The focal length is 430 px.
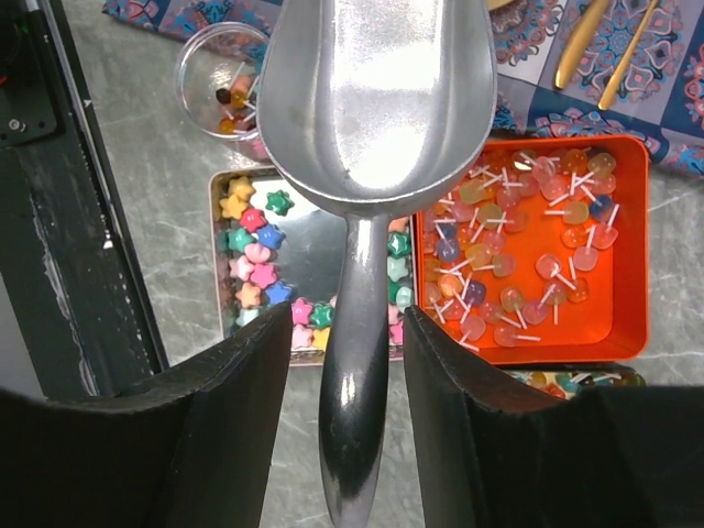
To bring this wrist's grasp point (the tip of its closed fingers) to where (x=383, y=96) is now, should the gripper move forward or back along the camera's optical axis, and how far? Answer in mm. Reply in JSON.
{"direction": "forward", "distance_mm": 23}

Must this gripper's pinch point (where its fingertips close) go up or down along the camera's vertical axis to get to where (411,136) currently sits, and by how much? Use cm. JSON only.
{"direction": "up", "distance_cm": 6.6}

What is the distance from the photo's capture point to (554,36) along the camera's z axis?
1.270 ft

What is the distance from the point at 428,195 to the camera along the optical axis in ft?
0.454

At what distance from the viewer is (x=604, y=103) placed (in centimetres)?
38.8

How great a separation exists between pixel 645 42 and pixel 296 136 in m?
0.388

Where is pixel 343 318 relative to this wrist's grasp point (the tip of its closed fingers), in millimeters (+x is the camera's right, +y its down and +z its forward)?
(0, -1, -19)

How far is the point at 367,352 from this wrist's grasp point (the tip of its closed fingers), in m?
0.026

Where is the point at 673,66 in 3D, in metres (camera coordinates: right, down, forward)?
(0.280, -0.175, 0.383)

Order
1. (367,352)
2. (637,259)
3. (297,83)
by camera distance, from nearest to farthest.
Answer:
(367,352), (297,83), (637,259)

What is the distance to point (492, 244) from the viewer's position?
39.4 cm

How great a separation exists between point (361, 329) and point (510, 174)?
0.310 m

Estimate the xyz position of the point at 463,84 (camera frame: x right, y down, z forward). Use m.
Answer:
(0.039, -0.067, 0.163)

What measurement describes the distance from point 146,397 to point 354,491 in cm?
6.9

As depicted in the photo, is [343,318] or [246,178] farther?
[246,178]

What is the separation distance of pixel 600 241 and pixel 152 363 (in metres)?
0.444

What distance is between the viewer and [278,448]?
430 millimetres

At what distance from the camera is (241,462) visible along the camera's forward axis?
92 mm

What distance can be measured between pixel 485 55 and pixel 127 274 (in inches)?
15.61

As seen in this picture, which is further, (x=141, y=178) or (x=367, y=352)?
(x=141, y=178)

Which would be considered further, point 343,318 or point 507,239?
point 507,239

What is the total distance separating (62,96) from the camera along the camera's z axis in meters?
0.414

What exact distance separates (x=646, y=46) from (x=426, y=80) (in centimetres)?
33.5

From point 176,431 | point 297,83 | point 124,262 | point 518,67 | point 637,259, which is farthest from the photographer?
point 124,262

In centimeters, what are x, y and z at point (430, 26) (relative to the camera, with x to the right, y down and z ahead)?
(2.8, -9.5, 17.3)

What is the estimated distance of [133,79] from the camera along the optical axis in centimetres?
41.3

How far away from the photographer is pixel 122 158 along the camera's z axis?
0.419m
